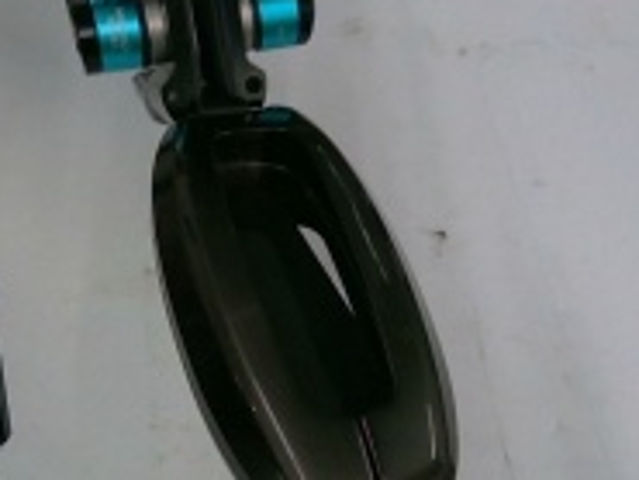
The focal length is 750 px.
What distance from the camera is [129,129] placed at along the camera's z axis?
1.052ft

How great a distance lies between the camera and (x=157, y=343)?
0.876 ft

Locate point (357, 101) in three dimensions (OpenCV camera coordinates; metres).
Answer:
(0.017, -0.063, 0.349)

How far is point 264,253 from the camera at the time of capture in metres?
0.133

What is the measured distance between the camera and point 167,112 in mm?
157

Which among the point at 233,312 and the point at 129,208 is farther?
the point at 129,208

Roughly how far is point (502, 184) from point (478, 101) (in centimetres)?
5.0

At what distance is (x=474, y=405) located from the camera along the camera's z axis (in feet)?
0.893

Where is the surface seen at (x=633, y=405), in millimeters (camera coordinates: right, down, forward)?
(116, 61, 282)

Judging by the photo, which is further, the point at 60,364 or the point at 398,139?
the point at 398,139

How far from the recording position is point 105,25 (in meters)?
0.153

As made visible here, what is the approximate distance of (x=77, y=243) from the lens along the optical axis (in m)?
0.285

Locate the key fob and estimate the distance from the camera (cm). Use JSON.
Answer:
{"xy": [305, 353], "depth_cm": 11.7}

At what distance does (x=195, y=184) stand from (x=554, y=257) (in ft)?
0.705

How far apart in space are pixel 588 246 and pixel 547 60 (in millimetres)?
112

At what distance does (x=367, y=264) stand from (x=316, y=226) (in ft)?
0.056

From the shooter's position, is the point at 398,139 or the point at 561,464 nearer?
the point at 561,464

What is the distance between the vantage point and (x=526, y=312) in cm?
29.8
